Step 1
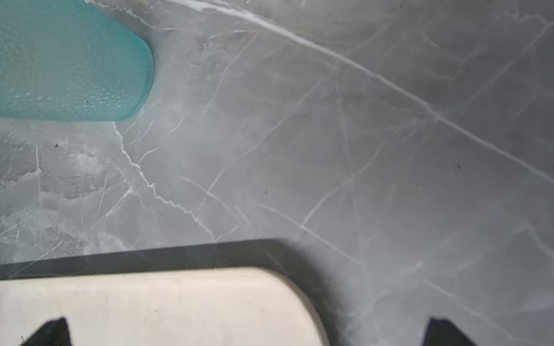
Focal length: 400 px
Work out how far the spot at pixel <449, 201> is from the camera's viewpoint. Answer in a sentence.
I'd say 165 millimeters.

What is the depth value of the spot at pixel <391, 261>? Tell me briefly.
176 millimeters.

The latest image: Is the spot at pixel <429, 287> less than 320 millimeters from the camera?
Yes

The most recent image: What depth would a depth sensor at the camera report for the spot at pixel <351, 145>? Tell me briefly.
About 186 millimeters from the camera.

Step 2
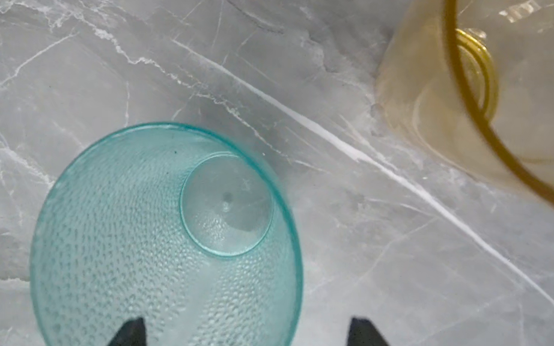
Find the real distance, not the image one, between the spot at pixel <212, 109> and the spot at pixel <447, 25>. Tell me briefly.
About 159 millimeters, straight-line.

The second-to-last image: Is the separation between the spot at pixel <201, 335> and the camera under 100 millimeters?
No

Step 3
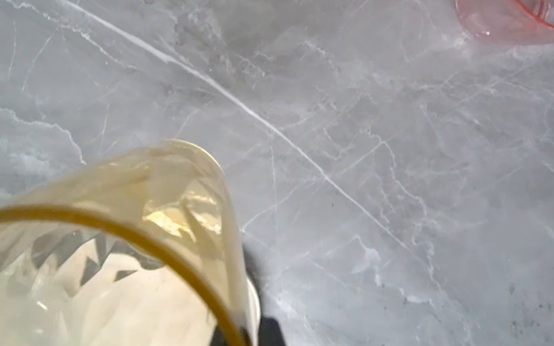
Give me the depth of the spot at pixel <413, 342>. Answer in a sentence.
Its depth is about 327 millimeters.

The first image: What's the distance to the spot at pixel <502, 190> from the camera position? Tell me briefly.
Close to 157 millimeters.

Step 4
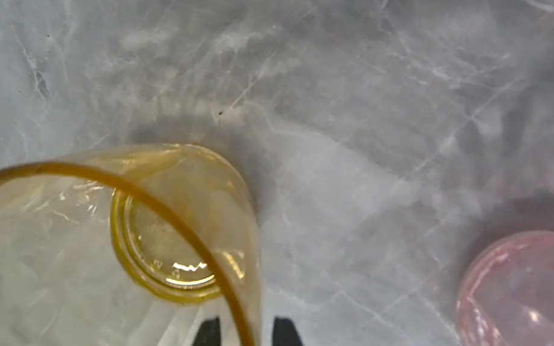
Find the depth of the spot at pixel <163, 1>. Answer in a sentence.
That's 159 millimeters.

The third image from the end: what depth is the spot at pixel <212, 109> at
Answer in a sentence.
Its depth is about 226 millimeters.

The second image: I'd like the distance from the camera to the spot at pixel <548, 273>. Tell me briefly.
Estimated at 228 millimeters.

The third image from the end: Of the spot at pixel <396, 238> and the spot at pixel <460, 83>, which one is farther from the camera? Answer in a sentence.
The spot at pixel <396, 238> is more distant.

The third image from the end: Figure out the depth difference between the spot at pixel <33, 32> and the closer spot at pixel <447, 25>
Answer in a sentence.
It's 140 millimeters deeper.

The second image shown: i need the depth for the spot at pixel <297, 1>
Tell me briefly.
219 millimeters or so.

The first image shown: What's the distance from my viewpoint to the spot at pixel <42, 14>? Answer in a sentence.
Its depth is about 182 millimeters.

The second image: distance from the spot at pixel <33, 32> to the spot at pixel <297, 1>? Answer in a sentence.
The distance is about 160 millimeters.

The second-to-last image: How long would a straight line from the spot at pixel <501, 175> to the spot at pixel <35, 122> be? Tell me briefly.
Straight line: 364 millimeters.

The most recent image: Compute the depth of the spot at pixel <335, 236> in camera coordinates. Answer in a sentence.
Its depth is about 174 millimeters.

